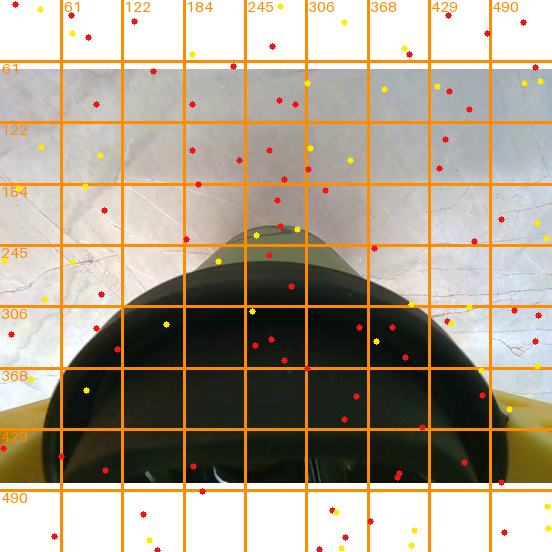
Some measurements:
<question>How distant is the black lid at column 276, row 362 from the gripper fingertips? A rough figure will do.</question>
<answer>About 5 cm</answer>
